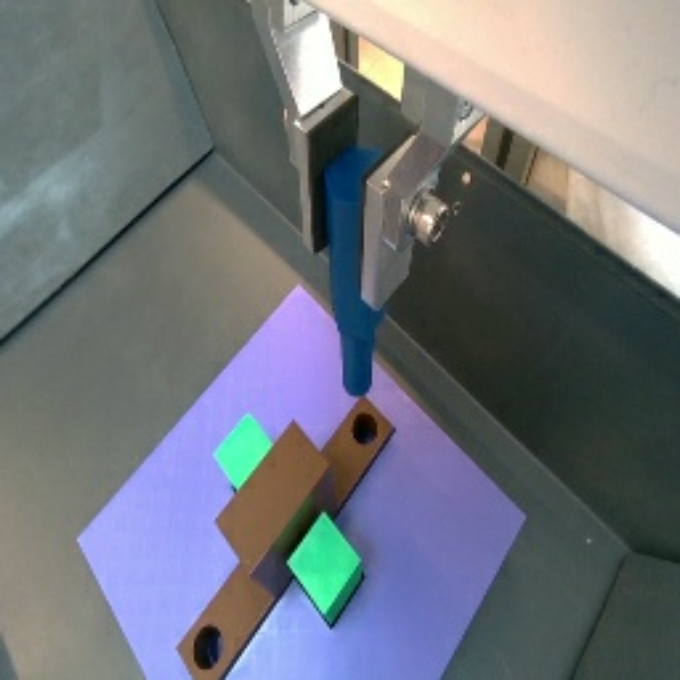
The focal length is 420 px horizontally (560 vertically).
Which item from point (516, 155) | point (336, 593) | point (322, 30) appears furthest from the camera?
point (516, 155)

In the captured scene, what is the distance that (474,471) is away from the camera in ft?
0.990

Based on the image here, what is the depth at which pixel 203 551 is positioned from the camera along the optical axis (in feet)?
0.962

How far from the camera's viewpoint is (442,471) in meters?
0.303

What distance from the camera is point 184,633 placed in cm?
27.4

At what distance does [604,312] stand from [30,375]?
51.3 cm

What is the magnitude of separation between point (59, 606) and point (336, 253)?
349 mm

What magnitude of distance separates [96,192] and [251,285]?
201mm

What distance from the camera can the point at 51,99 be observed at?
0.450 meters

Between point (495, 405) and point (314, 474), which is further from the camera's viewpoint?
point (495, 405)

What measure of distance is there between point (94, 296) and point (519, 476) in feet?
1.484

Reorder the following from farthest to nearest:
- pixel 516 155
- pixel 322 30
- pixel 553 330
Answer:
1. pixel 516 155
2. pixel 553 330
3. pixel 322 30

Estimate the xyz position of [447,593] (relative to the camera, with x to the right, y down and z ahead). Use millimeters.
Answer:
(76, 126, 272)

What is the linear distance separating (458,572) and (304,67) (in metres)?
0.253

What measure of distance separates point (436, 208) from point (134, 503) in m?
0.291

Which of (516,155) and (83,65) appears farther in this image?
(83,65)

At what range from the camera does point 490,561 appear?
277 millimetres

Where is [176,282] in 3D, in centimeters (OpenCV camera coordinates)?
(-17.1, -4.7, 45.5)

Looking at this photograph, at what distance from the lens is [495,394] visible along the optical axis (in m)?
0.362

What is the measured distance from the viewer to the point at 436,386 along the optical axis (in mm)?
388

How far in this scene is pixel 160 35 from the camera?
49.6 centimetres

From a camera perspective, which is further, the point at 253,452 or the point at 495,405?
the point at 495,405

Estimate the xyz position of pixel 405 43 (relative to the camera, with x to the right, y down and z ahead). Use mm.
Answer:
(13, -40, 75)
